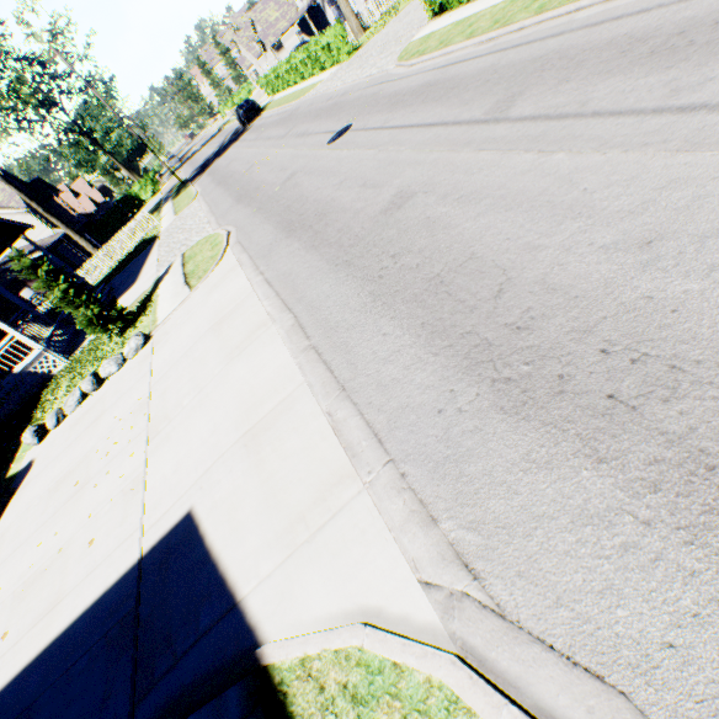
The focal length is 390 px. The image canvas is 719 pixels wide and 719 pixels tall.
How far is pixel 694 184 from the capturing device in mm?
3791

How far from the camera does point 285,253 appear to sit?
9.34 m

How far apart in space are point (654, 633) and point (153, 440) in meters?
7.47

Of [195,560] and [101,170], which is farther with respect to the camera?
[101,170]

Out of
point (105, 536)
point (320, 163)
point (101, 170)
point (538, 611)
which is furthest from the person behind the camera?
point (101, 170)

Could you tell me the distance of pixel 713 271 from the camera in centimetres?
317

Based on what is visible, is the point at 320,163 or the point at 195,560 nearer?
the point at 195,560

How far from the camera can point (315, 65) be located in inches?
1109

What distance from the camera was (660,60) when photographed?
212 inches

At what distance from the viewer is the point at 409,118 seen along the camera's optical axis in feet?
33.6

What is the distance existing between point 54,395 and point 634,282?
667 inches

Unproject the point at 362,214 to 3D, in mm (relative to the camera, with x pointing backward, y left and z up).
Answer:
(-8093, -66, 2994)

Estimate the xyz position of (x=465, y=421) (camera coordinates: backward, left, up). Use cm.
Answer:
(-367, -99, -58)

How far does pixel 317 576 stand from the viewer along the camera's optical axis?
3573mm

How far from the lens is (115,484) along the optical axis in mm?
7114

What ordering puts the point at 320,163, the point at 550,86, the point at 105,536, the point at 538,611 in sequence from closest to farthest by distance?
the point at 538,611
the point at 105,536
the point at 550,86
the point at 320,163

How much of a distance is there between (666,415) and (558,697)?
1907 mm

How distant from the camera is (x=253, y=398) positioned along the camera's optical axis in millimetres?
6061

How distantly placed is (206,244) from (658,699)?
51.7 ft

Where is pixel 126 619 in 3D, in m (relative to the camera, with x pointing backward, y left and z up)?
(-4.76, 2.77, -3.09)

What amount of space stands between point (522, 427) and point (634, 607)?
53.7 inches

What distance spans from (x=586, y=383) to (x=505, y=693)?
7.30 ft

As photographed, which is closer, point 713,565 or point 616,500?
point 713,565
